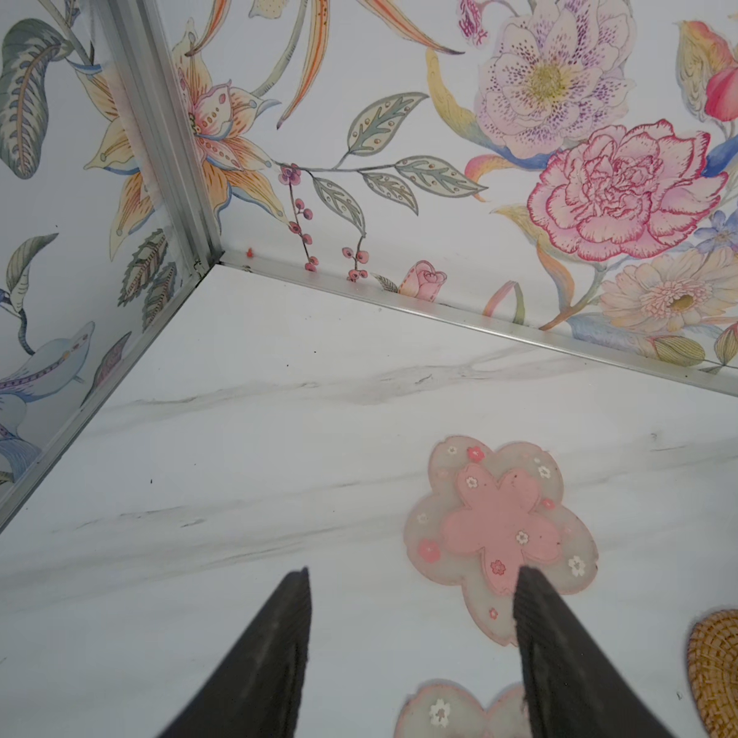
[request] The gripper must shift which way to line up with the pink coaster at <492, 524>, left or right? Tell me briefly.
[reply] Right for the pink coaster at <492, 524>.
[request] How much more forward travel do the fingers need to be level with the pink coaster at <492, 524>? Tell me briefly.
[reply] That'd be 18.2 centimeters.
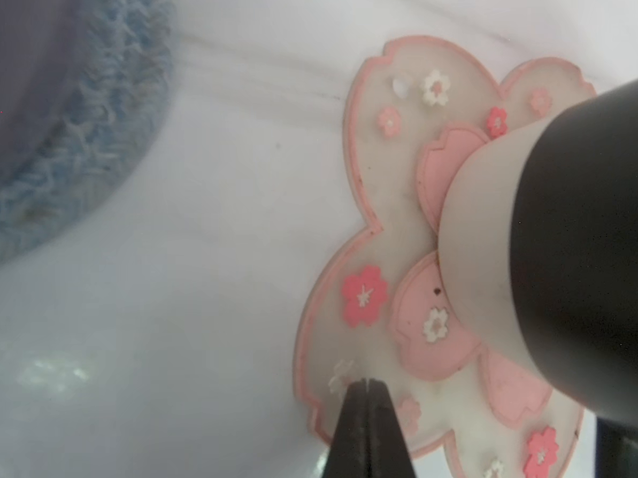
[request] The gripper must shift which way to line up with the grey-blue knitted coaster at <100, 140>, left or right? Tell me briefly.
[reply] Left for the grey-blue knitted coaster at <100, 140>.
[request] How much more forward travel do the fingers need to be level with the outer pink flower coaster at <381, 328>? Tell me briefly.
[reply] That'd be 1.3 centimeters.
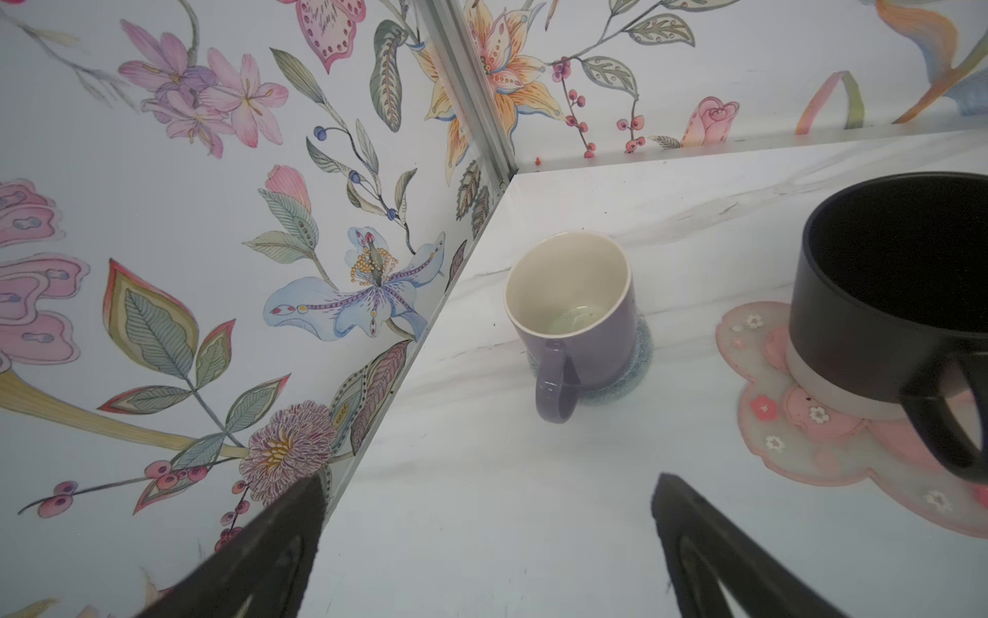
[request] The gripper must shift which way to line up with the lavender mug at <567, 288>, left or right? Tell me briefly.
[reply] Right for the lavender mug at <567, 288>.
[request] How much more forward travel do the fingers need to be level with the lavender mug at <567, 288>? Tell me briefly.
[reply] That'd be 20.1 centimeters.
